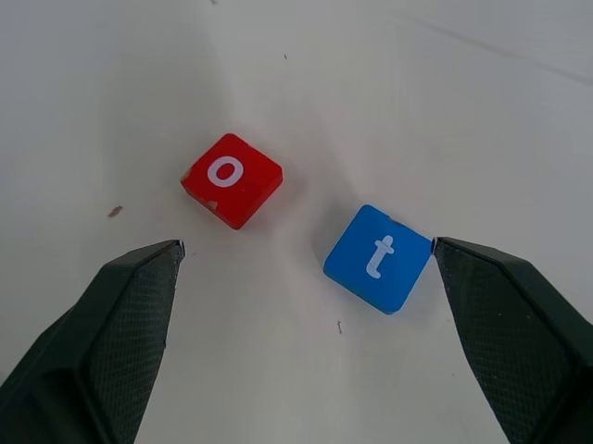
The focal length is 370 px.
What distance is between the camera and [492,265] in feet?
0.251

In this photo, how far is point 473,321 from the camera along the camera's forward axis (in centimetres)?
8.3

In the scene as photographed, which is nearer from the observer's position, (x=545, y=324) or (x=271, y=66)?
(x=545, y=324)

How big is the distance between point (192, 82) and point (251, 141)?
0.049m

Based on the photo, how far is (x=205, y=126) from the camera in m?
0.172

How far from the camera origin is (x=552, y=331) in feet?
0.198

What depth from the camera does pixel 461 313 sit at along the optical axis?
0.089 meters

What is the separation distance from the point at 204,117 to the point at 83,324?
0.131 metres

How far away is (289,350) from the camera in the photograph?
0.433ft

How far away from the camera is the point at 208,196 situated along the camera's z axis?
15.2 centimetres

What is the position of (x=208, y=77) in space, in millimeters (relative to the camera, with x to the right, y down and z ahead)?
(-42, -74, 186)

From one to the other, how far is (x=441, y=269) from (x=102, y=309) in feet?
0.281

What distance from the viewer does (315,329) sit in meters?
0.136

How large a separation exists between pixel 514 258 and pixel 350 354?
0.239 feet

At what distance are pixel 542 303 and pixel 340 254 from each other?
0.082m

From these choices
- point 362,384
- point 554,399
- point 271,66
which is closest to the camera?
point 554,399

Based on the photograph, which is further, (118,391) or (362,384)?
(362,384)

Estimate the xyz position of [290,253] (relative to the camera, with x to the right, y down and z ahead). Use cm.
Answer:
(0.0, 1.3, 14.6)

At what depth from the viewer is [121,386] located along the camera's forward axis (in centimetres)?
6.6

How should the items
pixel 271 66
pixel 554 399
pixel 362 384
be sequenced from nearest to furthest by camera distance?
pixel 554 399
pixel 362 384
pixel 271 66

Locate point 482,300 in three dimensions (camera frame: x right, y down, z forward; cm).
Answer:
(4.2, 1.7, 8.0)

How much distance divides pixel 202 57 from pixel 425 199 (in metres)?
0.134

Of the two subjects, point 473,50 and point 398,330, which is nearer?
point 398,330
